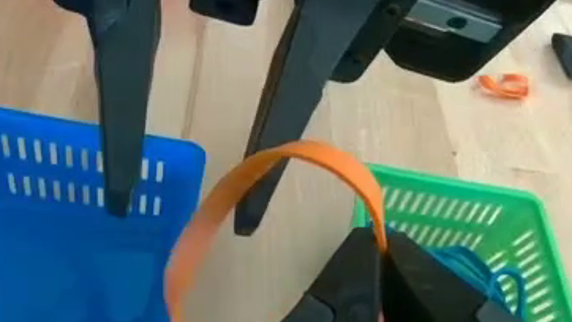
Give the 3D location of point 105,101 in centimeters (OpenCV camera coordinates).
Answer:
(-3.7, -1.2, 11.1)

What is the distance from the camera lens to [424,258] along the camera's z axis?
87mm

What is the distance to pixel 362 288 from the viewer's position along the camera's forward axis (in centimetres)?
7.5

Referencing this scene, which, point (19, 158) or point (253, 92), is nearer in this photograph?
point (19, 158)

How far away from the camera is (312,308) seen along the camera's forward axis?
0.227 ft

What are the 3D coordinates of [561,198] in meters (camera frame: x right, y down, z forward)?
(0.207, 0.028, 0.367)

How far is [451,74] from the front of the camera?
7.20 inches

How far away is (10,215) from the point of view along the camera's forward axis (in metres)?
0.269

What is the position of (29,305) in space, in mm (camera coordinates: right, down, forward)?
(-116, 66, 245)

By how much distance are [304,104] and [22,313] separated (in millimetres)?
190

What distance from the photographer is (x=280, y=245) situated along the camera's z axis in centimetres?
29.4

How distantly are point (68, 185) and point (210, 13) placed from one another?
0.140 metres

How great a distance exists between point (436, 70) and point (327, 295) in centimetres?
13.1

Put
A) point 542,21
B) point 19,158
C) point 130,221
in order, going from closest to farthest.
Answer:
point 19,158, point 130,221, point 542,21

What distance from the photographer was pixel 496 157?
380 mm

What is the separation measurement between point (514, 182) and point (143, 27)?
324mm

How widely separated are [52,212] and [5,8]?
17.1cm

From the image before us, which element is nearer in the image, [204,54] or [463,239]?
[463,239]

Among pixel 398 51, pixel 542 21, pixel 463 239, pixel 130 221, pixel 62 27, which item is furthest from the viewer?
pixel 542 21

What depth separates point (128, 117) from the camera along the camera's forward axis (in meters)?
0.111

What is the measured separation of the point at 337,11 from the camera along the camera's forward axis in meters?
0.127

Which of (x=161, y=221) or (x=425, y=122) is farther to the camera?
(x=425, y=122)
